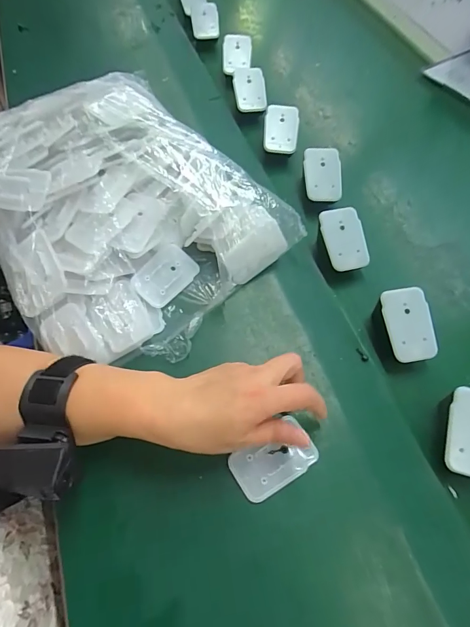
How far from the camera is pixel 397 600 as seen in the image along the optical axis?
10.40 inches

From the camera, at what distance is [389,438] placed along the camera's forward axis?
12.67 inches

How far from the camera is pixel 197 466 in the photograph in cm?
30.4

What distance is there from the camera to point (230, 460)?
30.6 centimetres

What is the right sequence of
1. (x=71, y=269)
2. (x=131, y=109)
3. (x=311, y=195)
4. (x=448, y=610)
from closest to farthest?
(x=448, y=610) < (x=71, y=269) < (x=131, y=109) < (x=311, y=195)

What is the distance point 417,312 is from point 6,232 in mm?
410

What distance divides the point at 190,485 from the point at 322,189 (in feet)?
1.124

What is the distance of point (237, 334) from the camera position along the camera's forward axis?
1.193 ft

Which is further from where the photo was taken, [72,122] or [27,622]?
[72,122]

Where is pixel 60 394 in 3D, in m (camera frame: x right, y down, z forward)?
(-0.125, 0.058, 0.263)

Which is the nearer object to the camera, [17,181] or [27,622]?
[27,622]

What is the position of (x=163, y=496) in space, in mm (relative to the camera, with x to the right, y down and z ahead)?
(-56, 145, 292)

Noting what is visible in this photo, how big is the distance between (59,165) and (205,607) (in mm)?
399

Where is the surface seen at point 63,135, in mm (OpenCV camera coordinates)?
(-175, -183, 376)

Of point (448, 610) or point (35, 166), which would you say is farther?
point (35, 166)

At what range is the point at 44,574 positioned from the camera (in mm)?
318

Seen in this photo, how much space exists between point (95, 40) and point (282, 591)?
0.845m

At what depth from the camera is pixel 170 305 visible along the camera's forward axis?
371mm

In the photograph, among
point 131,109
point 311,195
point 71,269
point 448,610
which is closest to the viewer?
point 448,610

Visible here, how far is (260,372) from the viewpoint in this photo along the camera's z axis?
11.21 inches

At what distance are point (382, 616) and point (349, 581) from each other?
1.10 inches

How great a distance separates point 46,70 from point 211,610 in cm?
100.3

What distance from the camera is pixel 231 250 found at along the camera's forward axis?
0.364 meters
